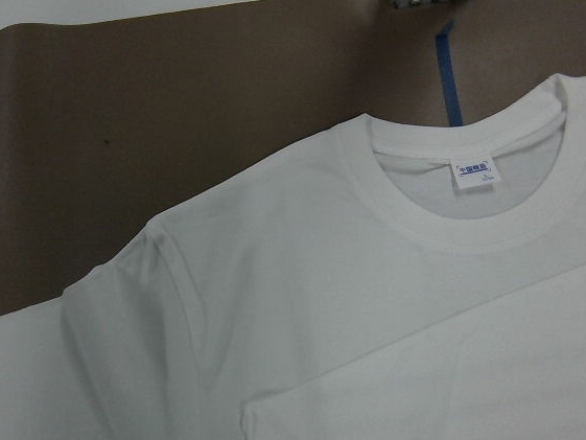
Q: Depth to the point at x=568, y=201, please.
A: 0.355 m
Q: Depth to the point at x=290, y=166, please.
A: 0.373 m
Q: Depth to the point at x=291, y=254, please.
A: 0.354 m
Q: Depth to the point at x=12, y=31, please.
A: 0.426 m
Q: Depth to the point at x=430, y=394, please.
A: 0.321 m
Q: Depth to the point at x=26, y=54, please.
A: 0.419 m
